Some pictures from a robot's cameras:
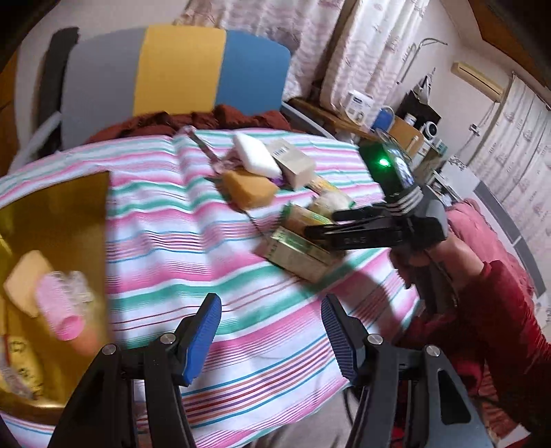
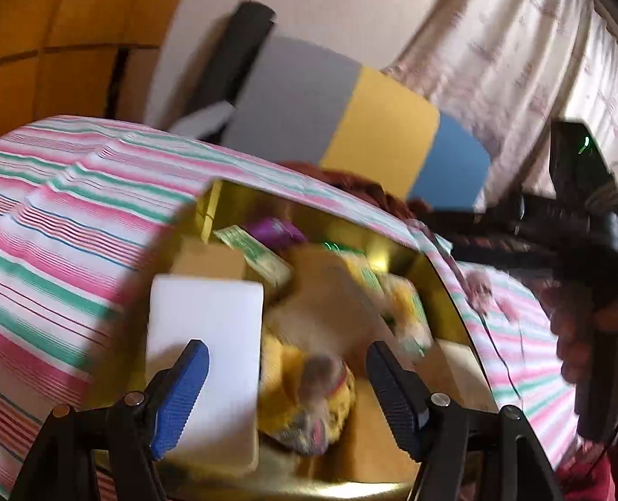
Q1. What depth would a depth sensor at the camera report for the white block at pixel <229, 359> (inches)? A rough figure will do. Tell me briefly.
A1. Its depth is about 4in.

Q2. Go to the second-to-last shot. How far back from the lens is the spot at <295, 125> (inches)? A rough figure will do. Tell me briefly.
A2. About 38in.

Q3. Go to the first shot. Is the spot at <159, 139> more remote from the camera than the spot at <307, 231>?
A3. Yes

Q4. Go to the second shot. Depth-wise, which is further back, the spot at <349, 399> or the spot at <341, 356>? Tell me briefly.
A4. The spot at <341, 356> is more distant.

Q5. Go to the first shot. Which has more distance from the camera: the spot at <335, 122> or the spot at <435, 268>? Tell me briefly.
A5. The spot at <335, 122> is the more distant one.

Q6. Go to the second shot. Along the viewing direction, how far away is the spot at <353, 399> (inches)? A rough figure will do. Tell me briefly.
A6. I'd say 5in.

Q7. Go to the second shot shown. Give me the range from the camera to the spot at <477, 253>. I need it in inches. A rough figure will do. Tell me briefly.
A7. I'd estimate 8in.

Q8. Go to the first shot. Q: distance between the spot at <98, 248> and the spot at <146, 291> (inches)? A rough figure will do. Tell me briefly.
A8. About 4in, straight-line.

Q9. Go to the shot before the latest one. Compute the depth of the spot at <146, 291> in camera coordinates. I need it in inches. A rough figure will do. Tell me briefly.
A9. It's roughly 7in from the lens.

